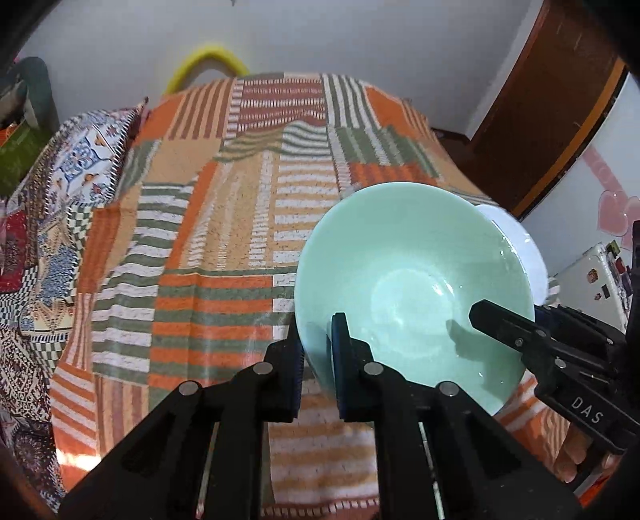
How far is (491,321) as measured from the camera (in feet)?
0.369

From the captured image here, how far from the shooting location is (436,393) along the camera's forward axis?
6.3 centimetres

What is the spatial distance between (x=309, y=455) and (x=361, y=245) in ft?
0.532

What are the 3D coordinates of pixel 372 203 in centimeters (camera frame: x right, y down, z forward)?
(3.0, -3.2, 13.8)

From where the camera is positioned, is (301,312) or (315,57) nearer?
(301,312)

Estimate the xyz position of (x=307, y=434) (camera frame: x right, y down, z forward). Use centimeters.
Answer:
(-1.0, 13.7, 15.6)

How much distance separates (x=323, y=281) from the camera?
12.6 cm

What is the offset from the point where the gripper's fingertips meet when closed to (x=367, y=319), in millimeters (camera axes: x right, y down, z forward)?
(29, 3, 18)

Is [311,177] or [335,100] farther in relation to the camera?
[335,100]

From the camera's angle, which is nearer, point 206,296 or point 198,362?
point 198,362

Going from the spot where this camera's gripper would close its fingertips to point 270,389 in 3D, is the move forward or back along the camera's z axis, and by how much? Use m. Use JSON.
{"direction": "back", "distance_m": 0.059}

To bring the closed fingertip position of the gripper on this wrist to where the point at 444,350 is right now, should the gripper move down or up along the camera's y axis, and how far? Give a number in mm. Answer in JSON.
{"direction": "down", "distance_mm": 27}

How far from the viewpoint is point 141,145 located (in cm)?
33.9

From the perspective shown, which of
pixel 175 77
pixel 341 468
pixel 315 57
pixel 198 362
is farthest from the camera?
pixel 315 57

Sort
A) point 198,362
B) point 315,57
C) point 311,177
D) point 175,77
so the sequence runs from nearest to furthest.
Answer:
point 198,362 → point 311,177 → point 175,77 → point 315,57

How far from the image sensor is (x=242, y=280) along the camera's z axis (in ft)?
0.723

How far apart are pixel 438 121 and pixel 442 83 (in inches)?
15.40

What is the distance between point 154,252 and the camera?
223mm

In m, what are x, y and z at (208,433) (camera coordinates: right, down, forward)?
(-0.036, 0.056, 0.059)

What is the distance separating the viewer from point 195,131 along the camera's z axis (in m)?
0.379

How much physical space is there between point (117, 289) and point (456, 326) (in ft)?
1.022

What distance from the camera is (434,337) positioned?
14.8 centimetres

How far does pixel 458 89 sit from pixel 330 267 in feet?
6.766

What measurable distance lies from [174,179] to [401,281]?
343mm

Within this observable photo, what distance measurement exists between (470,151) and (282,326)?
7.812 ft

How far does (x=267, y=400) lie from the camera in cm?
6.7

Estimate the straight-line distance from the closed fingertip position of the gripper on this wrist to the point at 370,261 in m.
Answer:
0.051
